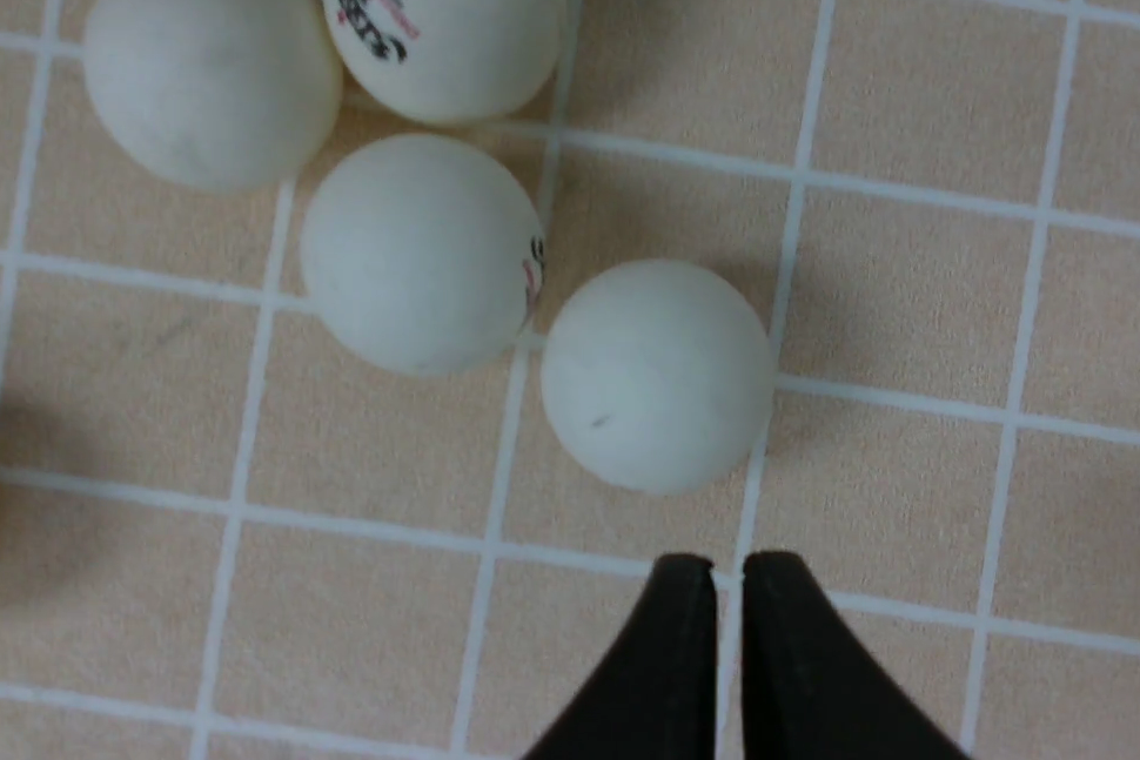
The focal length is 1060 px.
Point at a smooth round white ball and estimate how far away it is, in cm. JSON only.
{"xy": [209, 59], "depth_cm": 16.5}
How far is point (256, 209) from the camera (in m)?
0.20
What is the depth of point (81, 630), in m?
0.20
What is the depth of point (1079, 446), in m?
0.21
